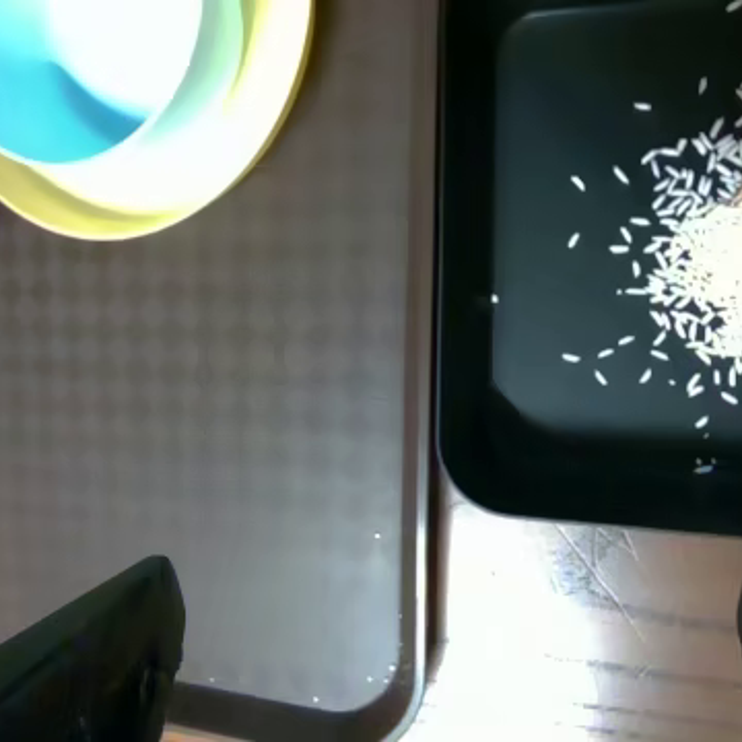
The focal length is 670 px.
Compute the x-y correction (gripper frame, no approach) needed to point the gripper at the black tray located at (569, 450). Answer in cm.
right: 4.6, down: 6.3
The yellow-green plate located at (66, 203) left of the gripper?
yes
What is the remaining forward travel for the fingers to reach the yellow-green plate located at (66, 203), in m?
0.223
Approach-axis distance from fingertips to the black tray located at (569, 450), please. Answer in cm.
14.7
